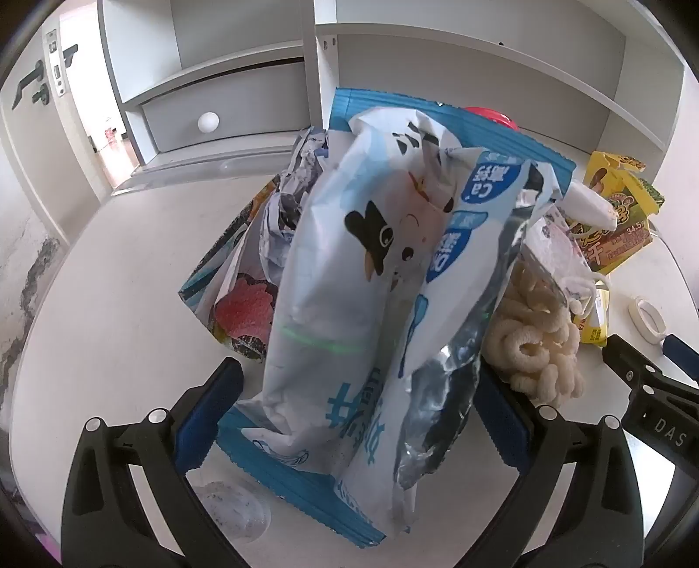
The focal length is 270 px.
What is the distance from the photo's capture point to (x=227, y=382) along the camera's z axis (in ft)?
0.30

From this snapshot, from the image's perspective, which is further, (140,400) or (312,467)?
(140,400)

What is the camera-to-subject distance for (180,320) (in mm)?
132

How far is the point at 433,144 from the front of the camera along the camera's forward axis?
0.07 m

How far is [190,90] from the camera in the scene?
20.3 centimetres

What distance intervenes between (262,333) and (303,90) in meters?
0.24

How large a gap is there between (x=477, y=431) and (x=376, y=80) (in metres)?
0.41

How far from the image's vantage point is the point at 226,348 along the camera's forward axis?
12.3 cm

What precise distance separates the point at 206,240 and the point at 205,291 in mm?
88

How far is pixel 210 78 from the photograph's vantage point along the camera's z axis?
193mm

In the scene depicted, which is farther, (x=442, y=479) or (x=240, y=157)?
(x=240, y=157)

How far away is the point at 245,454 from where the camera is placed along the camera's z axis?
3.40 inches

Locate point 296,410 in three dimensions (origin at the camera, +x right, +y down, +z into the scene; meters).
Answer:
(-0.015, 0.035, 0.068)

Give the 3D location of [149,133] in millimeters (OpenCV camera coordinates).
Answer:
(-273, -207, 245)

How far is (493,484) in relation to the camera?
81mm

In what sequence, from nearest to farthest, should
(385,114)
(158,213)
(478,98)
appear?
1. (385,114)
2. (158,213)
3. (478,98)
